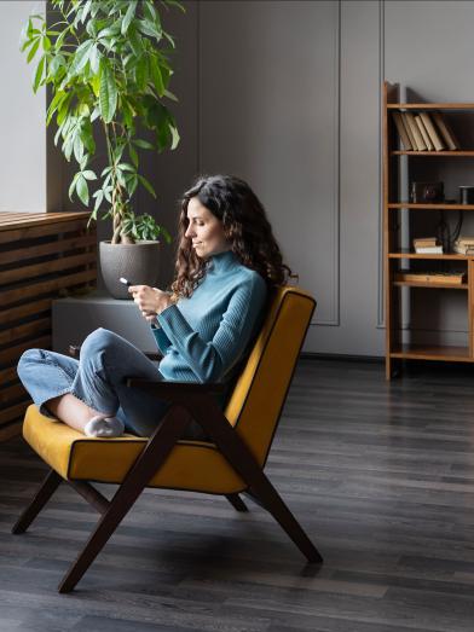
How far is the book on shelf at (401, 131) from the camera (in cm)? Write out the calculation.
Edge pixels: (397, 112), (407, 150)
True span ≈ 21.7 cm
Span in the image = √((407 − 397)² + (150 − 112)²) = 39 px
Focal length ≈ 1120 px
Depth = focal length × true span ÷ span in the image = 1120 × 21.7 ÷ 39 = 623.2 cm
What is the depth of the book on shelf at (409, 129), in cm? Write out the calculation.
Edge pixels: (405, 112), (413, 150)
True span ≈ 21.3 cm
Span in the image = √((413 − 405)² + (150 − 112)²) = 39 px
Depth = focal length × true span ÷ span in the image = 1120 × 21.3 ÷ 39 = 611.7 cm
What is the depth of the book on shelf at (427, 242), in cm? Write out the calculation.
Edge pixels: (413, 242), (438, 241)
True span ≈ 13.8 cm
Span in the image = √((438 − 413)² + (242 − 241)²) = 25 px
Depth = focal length × true span ÷ span in the image = 1120 × 13.8 ÷ 25 = 618.2 cm
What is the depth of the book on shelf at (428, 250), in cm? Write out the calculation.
Edge pixels: (414, 250), (442, 250)
True span ≈ 15.6 cm
Span in the image = 442 − 414 = 28 px
Depth = focal length × true span ÷ span in the image = 1120 × 15.6 ÷ 28 = 624.0 cm
